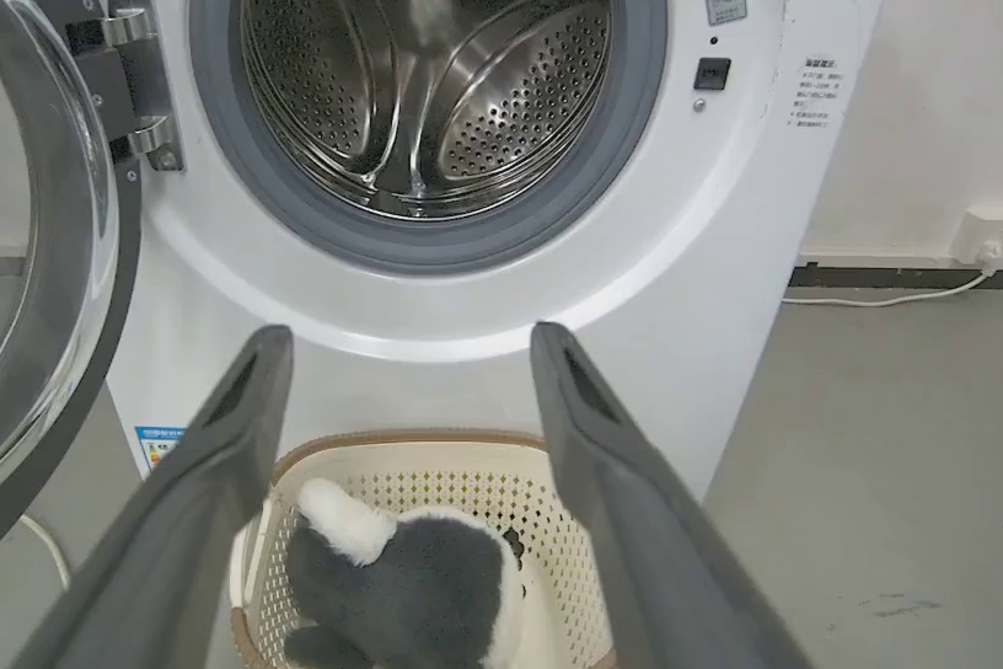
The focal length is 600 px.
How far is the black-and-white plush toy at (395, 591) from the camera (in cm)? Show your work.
Real span: about 21.1 cm
Endpoints: (286, 569), (521, 617)
Span in the image = sqrt((521 - 286)^2 + (617 - 569)^2) = 240 px
Depth = focal length * real span / span in the image = 600 * 21.1 / 240 = 52.8 cm
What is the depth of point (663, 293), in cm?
49.9
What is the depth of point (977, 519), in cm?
67.2
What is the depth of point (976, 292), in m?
1.088
